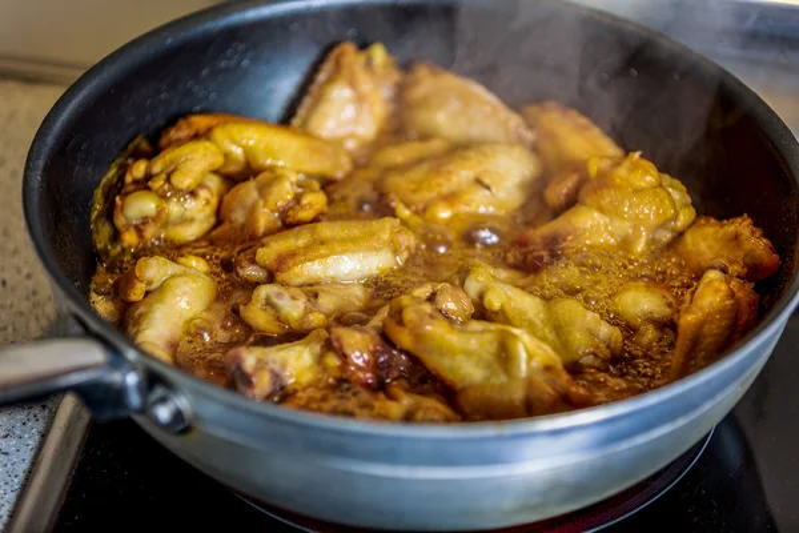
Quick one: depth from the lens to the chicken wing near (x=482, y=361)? 17.7 inches
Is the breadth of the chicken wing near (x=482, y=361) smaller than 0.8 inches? no
